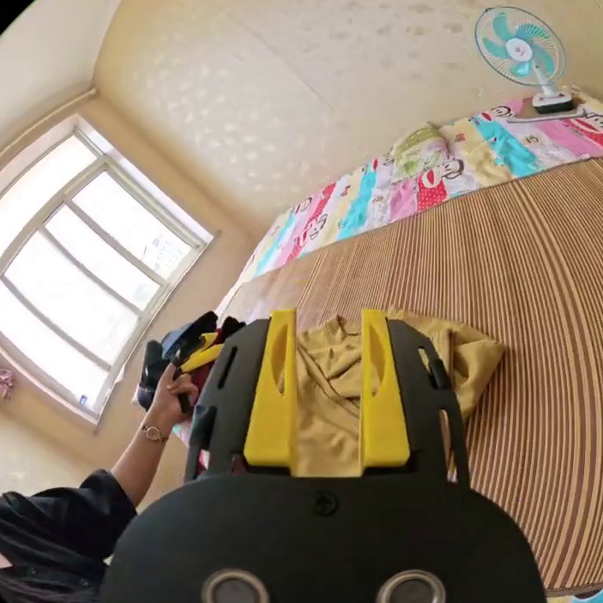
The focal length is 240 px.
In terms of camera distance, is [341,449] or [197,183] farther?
[197,183]

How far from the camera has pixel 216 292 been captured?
2046mm

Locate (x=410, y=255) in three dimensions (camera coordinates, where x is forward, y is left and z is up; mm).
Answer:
(615, -295, 131)

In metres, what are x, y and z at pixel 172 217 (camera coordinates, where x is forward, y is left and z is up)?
(2.032, 1.200, 0.784)

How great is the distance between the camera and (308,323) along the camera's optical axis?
752mm

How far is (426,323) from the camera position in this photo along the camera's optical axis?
0.443 metres

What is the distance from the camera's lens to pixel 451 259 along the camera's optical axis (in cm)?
49.8

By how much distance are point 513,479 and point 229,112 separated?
210.9cm

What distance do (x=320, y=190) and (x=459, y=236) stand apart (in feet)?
4.428

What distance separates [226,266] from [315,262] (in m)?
1.381

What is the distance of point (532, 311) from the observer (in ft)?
0.957

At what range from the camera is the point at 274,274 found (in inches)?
48.78

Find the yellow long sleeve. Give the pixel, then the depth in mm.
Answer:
(474, 359), 296 mm

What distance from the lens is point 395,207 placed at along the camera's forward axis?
2.765ft

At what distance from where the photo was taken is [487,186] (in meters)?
0.541

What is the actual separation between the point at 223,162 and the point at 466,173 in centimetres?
175.1

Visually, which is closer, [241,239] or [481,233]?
[481,233]

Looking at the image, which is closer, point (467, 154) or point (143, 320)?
point (467, 154)
